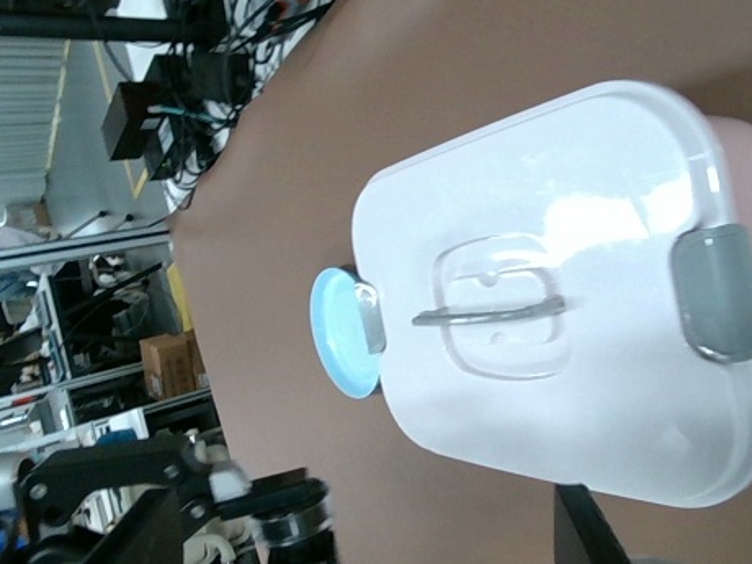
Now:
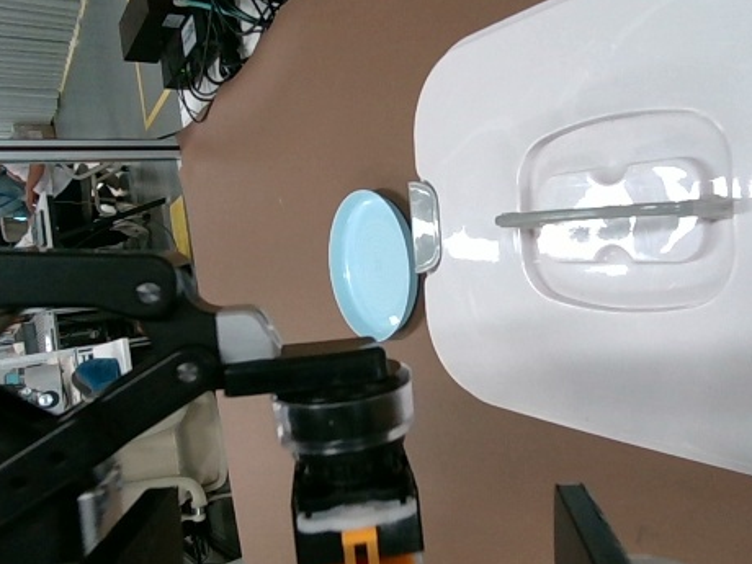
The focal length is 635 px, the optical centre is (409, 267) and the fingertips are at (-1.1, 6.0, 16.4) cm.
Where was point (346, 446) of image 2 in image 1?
[294, 539]
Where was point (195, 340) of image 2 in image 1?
[199, 492]
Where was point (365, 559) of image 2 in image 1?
out of view
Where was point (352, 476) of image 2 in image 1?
[299, 556]
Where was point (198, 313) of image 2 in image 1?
[199, 475]
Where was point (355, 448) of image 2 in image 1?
[299, 540]
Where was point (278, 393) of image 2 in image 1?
[252, 514]
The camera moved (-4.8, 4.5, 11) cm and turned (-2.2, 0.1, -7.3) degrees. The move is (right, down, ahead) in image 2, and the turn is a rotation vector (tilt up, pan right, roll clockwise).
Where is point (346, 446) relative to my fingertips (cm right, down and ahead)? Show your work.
Same point in image 1: (294, 539)
Lens distortion: small
Corrected for the turn = (294, 539) rotated by (2.2, -0.1, 7.3) degrees = (263, 494)
Disparity in x = 263 - 346 = -83 px
Pixels from centre = 263 - 409 = -146 px
Depth = (focal length * move right - pixels from centre * move ahead) / disparity = (635 * (-4.8) - (-146) * 11) / (-83) = (-3048 - (-1606)) / (-83) = -1442 / (-83) = 17.4 cm
Right of the camera = (x - centre x) * depth / focal length = (346 - 409) * 17.4 / 635 = -1.7 cm
Down from the camera = (y - centre y) * depth / focal length = (446 - 267) * 17.4 / 635 = 4.9 cm
From the fingertips = (right, down, depth) - fingertips = (-1.7, 4.9, 17.4) - (-1.1, 6.0, 16.4) = (-0.6, -1.1, 1.0) cm
Is that point where the fingertips would close? maybe
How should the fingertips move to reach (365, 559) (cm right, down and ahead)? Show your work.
Same point in image 1: out of view, so can't triangulate
Estimated depth ~ 17.7 cm
Right of the camera = (x - centre x) * depth / focal length = (365 - 409) * 17.7 / 635 = -1.2 cm
Down from the camera = (y - centre y) * depth / focal length = (559 - 267) * 17.7 / 635 = 8.1 cm
From the fingertips = (right, down, depth) - fingertips = (-1.2, 8.1, 17.7) - (-1.1, 6.0, 16.4) = (-0.1, 2.1, 1.3) cm
Is that point where the fingertips would close? no
